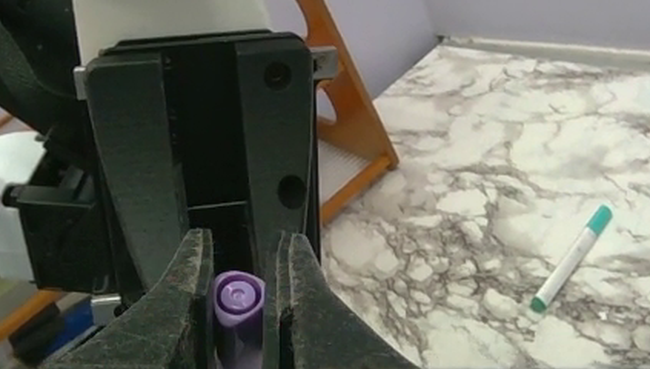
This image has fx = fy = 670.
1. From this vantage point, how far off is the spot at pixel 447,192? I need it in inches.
~27.0 inches
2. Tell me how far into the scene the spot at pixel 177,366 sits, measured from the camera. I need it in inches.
~3.1 inches
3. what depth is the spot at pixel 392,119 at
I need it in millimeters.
~832 millimeters
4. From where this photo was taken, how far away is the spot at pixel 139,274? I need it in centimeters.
~16.6 centimeters
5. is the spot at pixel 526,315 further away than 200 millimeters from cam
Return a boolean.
true
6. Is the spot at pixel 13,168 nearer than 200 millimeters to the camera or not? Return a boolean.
false
